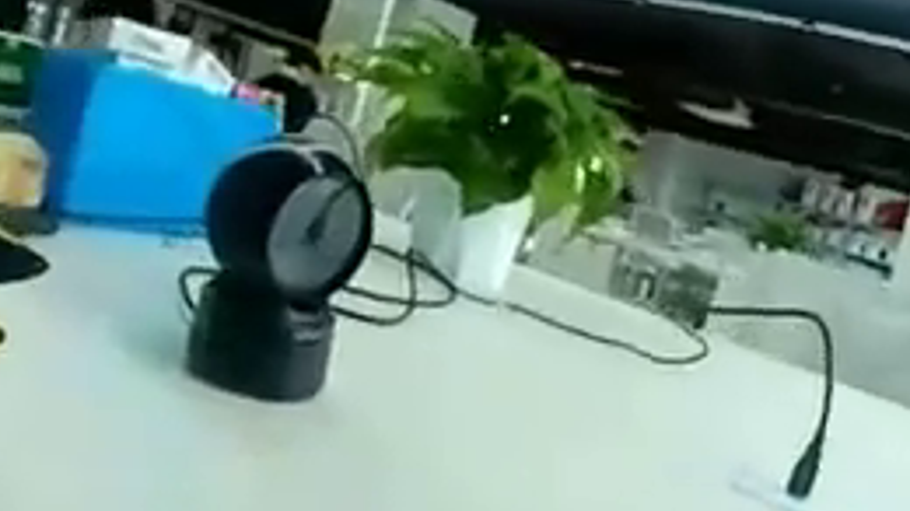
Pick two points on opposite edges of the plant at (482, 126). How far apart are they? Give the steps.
Actual size ≈ 20.8 cm
Edge pixels: (470, 212), (496, 39)
Size in the image = √((496 − 470)² + (212 − 39)²) = 175 px
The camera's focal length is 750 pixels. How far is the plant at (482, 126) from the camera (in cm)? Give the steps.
Depth = focal length × actual size / size in the image = 750 × 20.8 / 175 = 89.1 cm
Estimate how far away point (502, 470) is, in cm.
37.5
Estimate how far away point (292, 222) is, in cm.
36.7
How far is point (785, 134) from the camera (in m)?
5.259
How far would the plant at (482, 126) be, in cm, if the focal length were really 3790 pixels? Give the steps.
Depth = focal length × actual size / size in the image = 3790 × 20.8 / 175 = 450.5 cm
